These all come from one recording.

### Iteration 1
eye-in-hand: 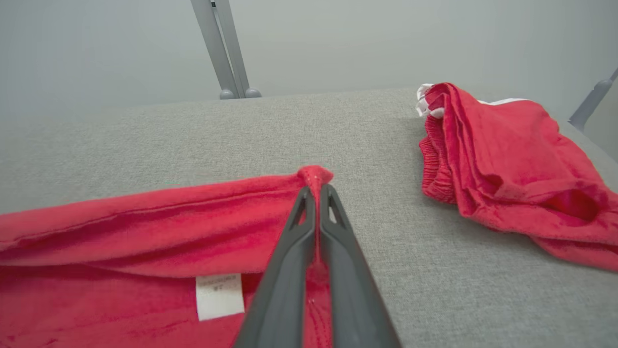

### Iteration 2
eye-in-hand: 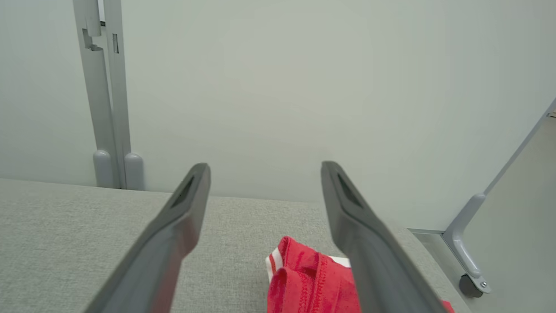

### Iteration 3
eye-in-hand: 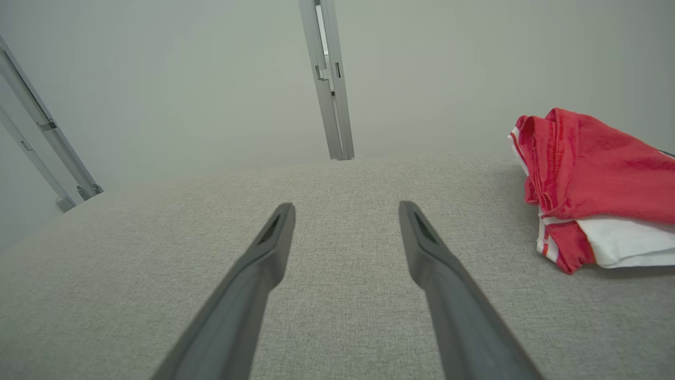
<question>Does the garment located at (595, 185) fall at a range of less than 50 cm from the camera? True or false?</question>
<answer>True.</answer>
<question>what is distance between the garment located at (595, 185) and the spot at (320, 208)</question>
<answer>Looks like 27.0 cm.</answer>
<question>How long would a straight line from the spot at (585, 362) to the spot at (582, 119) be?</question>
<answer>It comes to 21.5 cm.</answer>
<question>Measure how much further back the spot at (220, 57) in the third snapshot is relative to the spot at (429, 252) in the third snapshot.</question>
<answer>The spot at (220, 57) in the third snapshot is farther by 61.0 cm.</answer>
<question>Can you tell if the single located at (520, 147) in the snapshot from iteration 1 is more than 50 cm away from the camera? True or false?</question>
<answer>False.</answer>
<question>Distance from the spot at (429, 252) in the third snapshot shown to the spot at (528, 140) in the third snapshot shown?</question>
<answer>That's roughly 26.7 cm.</answer>
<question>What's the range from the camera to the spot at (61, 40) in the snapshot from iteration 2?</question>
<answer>Approximately 46.3 cm.</answer>
